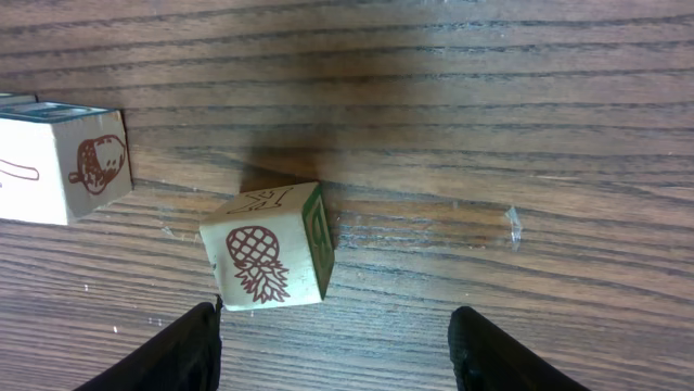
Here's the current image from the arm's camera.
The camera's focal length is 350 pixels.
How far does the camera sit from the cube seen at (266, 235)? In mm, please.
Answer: 96 millimeters
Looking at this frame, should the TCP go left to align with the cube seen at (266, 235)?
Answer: yes
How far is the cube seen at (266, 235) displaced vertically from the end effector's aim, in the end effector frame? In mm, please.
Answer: up: 21 millimeters
